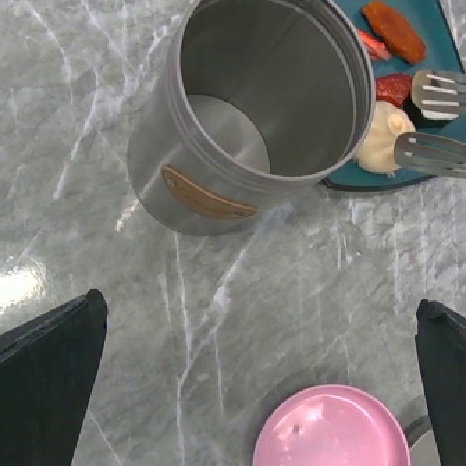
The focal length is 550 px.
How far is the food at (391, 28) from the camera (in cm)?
46.9
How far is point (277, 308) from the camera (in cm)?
40.7
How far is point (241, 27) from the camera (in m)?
0.306
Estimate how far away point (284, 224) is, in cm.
42.0
